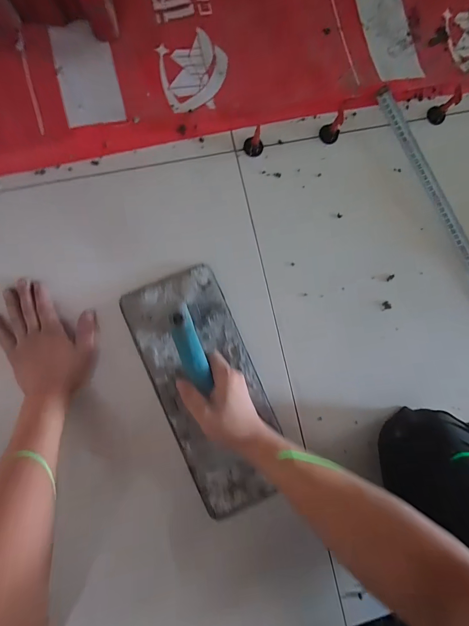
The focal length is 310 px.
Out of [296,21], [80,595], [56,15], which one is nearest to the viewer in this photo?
[80,595]

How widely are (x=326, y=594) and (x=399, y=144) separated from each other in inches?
27.90

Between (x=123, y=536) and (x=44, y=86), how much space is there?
0.637 meters

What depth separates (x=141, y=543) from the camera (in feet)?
1.411

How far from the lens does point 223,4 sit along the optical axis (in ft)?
1.596

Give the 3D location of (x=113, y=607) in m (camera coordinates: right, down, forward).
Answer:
(-0.147, 0.357, 0.378)

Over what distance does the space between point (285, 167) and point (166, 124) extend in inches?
7.50

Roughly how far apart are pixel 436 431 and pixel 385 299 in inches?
7.87

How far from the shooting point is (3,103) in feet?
1.459

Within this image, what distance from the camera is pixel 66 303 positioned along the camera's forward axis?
17.89 inches

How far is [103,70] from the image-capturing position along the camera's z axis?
45.3 cm

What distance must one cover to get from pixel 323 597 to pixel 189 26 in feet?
2.917

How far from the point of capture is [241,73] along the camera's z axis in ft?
1.590

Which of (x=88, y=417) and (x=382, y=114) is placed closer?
(x=88, y=417)

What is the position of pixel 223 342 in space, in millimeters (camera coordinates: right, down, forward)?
(-15, 42, 454)

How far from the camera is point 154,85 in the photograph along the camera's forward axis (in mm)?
463

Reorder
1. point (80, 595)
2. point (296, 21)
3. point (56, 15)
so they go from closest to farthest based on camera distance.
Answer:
point (80, 595)
point (56, 15)
point (296, 21)

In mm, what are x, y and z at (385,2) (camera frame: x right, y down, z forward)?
(256, -524, 527)

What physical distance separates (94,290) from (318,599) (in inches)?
22.70

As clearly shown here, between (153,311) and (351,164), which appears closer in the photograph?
(153,311)

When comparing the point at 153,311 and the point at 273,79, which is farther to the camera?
the point at 273,79

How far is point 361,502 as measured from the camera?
0.315m

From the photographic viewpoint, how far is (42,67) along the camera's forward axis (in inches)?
17.53
